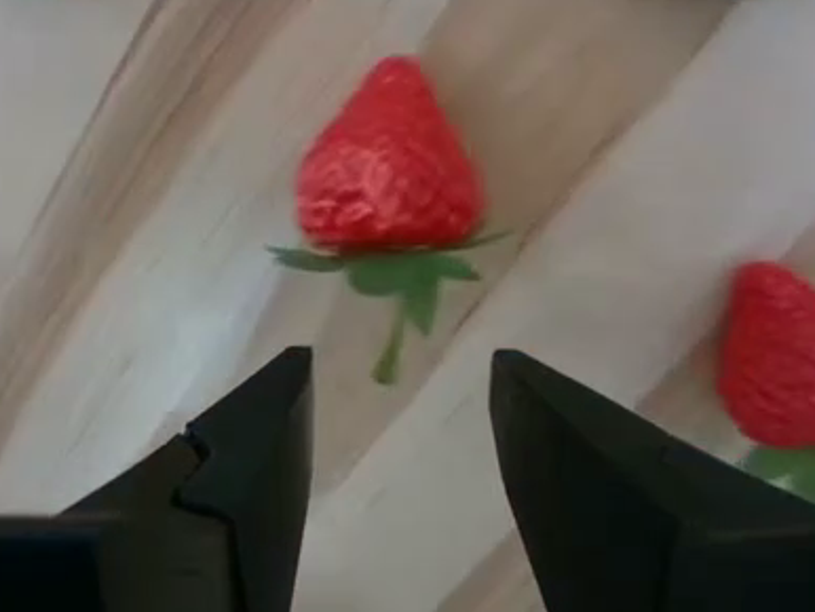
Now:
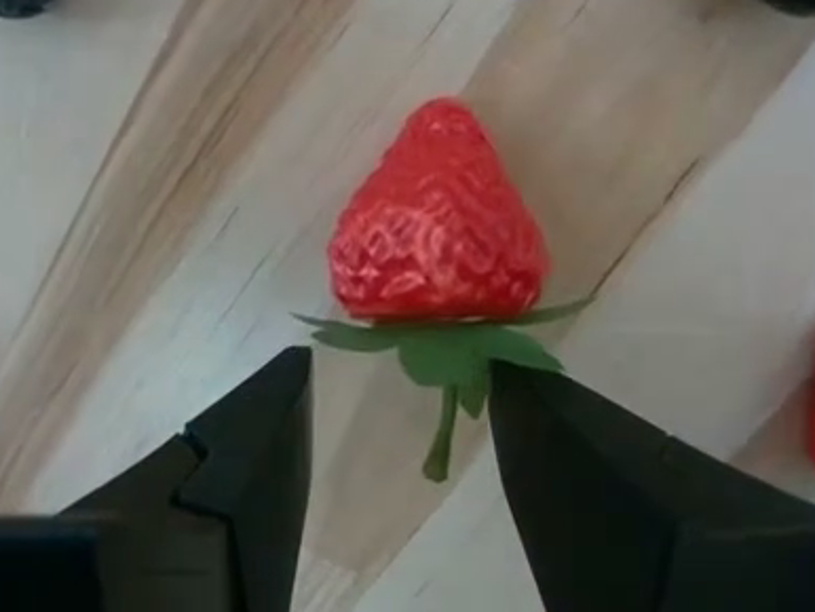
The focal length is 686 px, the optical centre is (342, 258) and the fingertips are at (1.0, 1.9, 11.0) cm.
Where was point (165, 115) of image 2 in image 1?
[154, 64]
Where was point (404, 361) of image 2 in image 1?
[356, 279]
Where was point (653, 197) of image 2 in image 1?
[587, 147]
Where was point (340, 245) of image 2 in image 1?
[304, 181]
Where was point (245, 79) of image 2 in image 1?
[226, 33]
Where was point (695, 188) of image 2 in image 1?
[623, 143]
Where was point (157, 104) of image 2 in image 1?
[147, 54]
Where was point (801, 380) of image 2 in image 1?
[712, 320]
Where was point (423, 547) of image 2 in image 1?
[380, 455]
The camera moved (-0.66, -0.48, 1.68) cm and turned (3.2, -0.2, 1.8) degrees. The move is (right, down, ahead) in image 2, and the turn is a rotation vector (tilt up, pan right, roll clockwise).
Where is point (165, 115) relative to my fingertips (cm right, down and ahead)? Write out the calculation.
In image 1: (154, 64)
Lens distortion: small
Corrected for the turn = (154, 64) rotated by (-3.2, 0.2, -1.8) degrees = (154, 111)
Disparity in x = 154 - 165 = -11 px
Pixels from centre = 154 - 342 = -188 px
Depth = (focal length × move right - pixels from centre × move ahead) / disparity = (686 × (-0.66) - (-188) × 1.68) / (-11) = (-452.76 - (-315.84)) / (-11) = -136.92 / (-11) = 12.4 cm
Right of the camera = (x - centre x) × depth / focal length = (165 - 342) × 12.4 / 686 = -3.2 cm
Down from the camera = (y - centre y) × depth / focal length = (115 - 258) × 12.4 / 686 = -2.6 cm
Offset = (right, down, depth) - fingertips = (-3.2, -2.6, 12.4) - (1.0, 1.9, 11.0) = (-4.2, -4.5, 1.4) cm
Would closing now pinch that exact spot? no
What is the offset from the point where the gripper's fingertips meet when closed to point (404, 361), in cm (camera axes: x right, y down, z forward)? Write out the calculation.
In image 1: (356, 279)
Lens distortion: small
Corrected for the turn = (356, 279) rotated by (-3.2, 0.2, -1.8) degrees = (360, 317)
Disparity in x = 360 - 404 = -44 px
Pixels from centre = 360 - 342 = 18 px
Depth = (focal length × move right - pixels from centre × move ahead) / disparity = (686 × (-0.66) - 18 × 1.68) / (-44) = (-452.76 - 30.24) / (-44) = -483 / (-44) = 11.0 cm
Right of the camera = (x - centre x) × depth / focal length = (404 - 342) × 11.0 / 686 = 1.0 cm
Down from the camera = (y - centre y) × depth / focal length = (361 - 258) × 11.0 / 686 = 1.7 cm
Offset = (right, down, depth) - fingertips = (1.0, 1.7, 11.0) - (1.0, 1.9, 11.0) = (0.0, -0.2, 0.0) cm
Would closing now pinch that exact spot? yes
